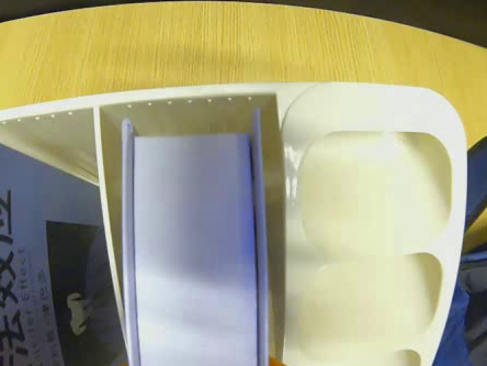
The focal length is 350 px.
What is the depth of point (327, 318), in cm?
15.6
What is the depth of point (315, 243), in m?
0.15
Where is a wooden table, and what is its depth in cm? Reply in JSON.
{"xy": [201, 41], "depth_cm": 32.6}
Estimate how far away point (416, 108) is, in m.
0.13
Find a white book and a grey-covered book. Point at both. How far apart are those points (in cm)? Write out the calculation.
White book: at (195, 298), depth: about 9.8 cm
Grey-covered book: at (15, 277), depth: about 11.5 cm
Gap across the image: about 6.7 cm
Depth gap = 11.5 - 9.8 = 1.7 cm
Total distance = sqrt(gap across the image^2 + depth gap^2) = sqrt(6.7^2 + 1.7^2) = 6.9 cm
